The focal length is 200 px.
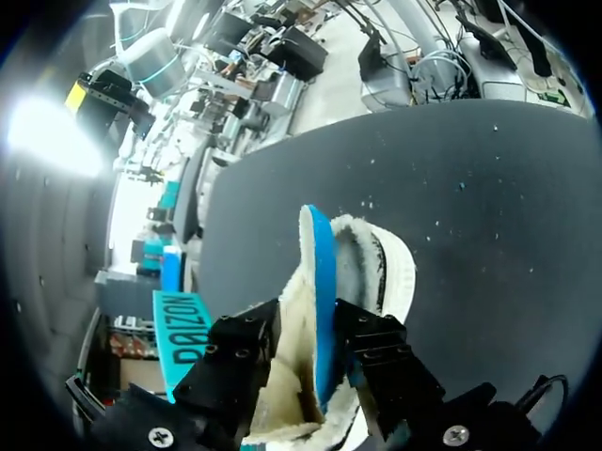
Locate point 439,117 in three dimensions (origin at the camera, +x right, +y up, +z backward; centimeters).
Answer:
(12.0, 10.2, -12.7)

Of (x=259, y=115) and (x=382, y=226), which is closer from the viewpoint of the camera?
(x=382, y=226)

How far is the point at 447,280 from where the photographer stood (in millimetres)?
114

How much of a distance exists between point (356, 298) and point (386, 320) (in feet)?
0.126

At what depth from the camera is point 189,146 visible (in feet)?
12.696

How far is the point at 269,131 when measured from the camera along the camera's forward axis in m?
1.834

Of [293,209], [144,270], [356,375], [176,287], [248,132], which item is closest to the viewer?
[356,375]

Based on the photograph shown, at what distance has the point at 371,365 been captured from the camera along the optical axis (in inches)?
2.38

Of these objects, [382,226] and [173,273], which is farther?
[173,273]

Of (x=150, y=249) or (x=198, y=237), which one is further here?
(x=150, y=249)

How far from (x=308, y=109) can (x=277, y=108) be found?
30.1 centimetres

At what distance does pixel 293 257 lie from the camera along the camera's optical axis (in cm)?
24.0

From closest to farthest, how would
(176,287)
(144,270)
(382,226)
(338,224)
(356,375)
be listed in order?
(356,375) → (338,224) → (382,226) → (176,287) → (144,270)

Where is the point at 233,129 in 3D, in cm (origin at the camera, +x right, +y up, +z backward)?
(-113.1, 158.1, -264.6)

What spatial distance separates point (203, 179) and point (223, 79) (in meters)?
1.234

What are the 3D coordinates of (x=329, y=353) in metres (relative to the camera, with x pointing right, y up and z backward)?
(0.012, -0.065, -0.090)

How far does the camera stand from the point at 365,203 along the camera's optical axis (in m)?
0.178

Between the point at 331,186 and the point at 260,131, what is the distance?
7.115ft

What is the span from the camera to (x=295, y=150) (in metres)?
0.276

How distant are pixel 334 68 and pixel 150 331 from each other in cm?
442.8

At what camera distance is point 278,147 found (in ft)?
1.040

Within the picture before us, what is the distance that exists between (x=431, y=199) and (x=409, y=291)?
73 millimetres

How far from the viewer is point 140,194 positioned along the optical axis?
3.191 metres
